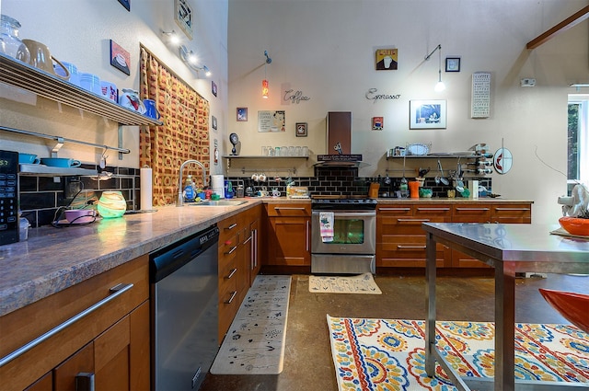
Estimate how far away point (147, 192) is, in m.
1.756
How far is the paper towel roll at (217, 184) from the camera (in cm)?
302.1
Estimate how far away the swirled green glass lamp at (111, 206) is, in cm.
136.3
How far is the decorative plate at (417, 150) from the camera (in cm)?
354.9
